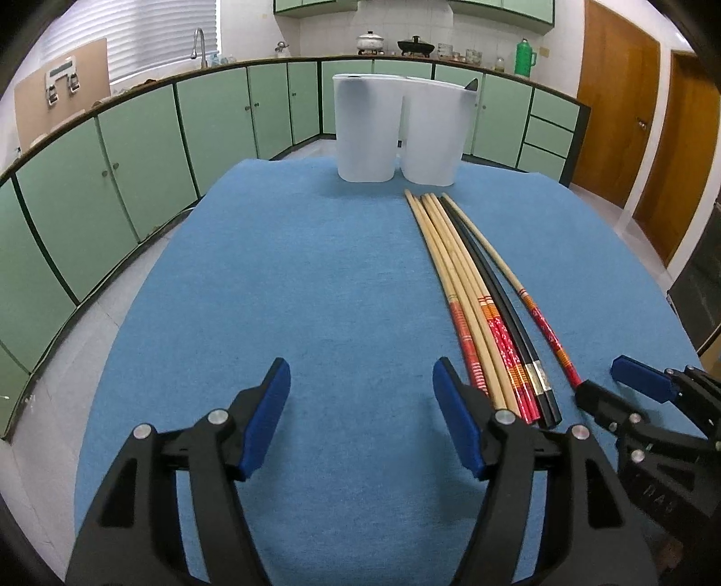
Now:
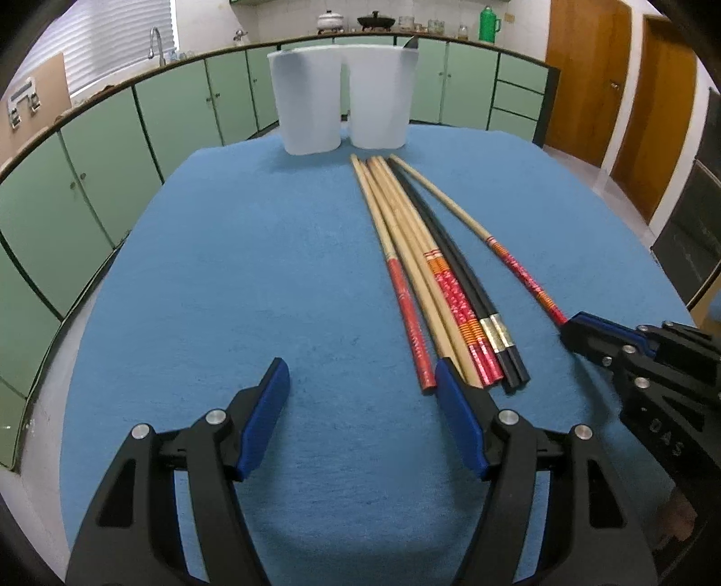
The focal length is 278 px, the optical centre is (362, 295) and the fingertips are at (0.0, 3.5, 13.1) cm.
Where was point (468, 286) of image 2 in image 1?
[516, 333]
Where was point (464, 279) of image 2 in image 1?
[512, 326]
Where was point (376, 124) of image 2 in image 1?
[430, 160]
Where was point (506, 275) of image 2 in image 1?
[534, 329]
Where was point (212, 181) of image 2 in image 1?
[265, 197]
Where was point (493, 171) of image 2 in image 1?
[534, 218]
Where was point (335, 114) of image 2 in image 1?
[392, 146]
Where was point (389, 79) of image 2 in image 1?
[448, 117]
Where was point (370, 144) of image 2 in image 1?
[422, 179]
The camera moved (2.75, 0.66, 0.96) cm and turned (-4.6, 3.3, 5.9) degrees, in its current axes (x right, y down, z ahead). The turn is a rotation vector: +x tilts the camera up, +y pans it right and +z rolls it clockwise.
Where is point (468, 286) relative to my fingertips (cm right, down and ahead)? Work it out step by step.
Same point in image 1: (516, 333)
Lens distortion: too large to triangulate
Depth by eye ~ 14.7 cm
Right of the camera ~ 5.9 cm
Down from the camera ~ -0.5 cm
Offset = (right, down, depth) - fingertips = (5.9, -0.5, 14.7) - (0.0, 3.5, 13.1) = (5.9, -4.0, 1.6) cm
Between the fingers? no
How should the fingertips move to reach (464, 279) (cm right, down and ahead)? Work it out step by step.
Same point in image 1: (512, 326)
Lens distortion: too large to triangulate
Depth by eye ~ 15.1 cm
Right of the camera ~ 5.8 cm
Down from the camera ~ -0.9 cm
Offset = (right, down, depth) - fingertips = (5.8, -0.9, 15.1) - (0.0, 3.5, 13.1) = (5.8, -4.4, 2.0) cm
Between the fingers? no
